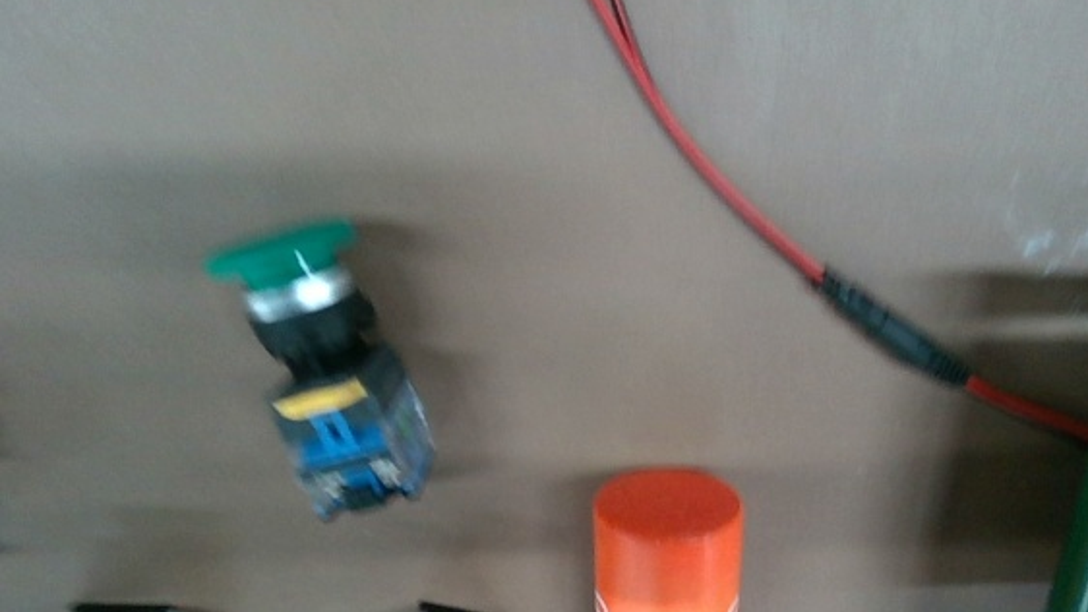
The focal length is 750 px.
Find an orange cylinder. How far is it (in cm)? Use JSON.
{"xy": [668, 523], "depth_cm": 22.0}
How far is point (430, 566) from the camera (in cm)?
26.2
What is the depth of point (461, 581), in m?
0.265
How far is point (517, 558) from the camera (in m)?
0.263
